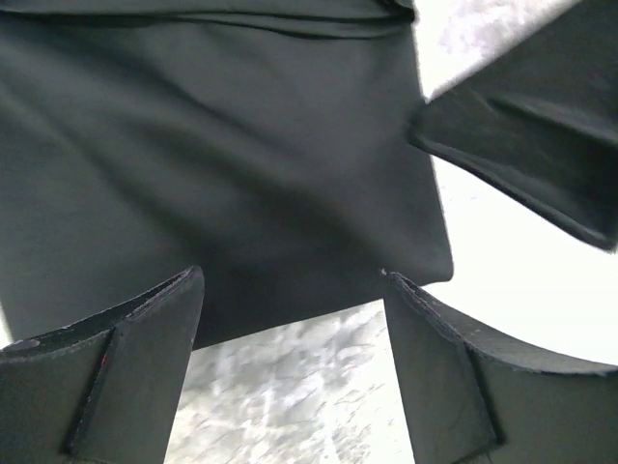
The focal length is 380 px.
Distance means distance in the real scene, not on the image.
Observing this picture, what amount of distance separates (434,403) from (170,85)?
0.562 ft

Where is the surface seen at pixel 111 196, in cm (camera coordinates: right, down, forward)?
(-8.9, -1.7, 17.0)

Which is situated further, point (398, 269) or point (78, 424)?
point (398, 269)

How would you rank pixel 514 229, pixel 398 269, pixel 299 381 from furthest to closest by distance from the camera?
pixel 514 229 > pixel 398 269 > pixel 299 381

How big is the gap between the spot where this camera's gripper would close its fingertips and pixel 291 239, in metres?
0.058

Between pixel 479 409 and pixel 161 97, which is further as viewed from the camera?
pixel 161 97

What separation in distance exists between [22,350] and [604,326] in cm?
41.3

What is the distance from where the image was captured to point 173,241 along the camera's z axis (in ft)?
0.593

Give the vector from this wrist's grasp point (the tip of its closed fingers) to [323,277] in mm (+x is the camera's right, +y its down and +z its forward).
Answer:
(15, 7, 65)

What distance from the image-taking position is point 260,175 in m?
0.198

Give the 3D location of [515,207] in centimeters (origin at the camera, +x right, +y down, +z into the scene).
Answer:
(15.3, -2.0, 27.7)

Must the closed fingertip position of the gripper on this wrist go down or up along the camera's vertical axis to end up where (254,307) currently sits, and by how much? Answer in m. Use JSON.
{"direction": "down", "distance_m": 0.021}

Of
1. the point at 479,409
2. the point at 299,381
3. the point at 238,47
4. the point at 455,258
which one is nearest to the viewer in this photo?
the point at 479,409

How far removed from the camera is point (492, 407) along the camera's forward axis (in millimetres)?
62

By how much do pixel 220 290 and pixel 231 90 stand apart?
10.1 cm

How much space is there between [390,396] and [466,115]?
182 millimetres

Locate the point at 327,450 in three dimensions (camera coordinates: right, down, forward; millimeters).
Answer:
(12, 127, 221)

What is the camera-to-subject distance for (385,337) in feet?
0.769

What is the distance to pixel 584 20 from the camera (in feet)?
0.303

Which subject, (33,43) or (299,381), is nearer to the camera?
(33,43)

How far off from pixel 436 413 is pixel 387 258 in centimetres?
14.6

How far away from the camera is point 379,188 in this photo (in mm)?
228

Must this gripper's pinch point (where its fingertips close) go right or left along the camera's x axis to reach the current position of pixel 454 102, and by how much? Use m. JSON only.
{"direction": "right", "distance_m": 0.055}

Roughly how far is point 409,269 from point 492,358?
6.83 inches

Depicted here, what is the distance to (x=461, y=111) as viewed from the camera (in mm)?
124

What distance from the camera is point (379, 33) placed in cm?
22.3

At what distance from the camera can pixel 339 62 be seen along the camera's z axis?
0.705 ft
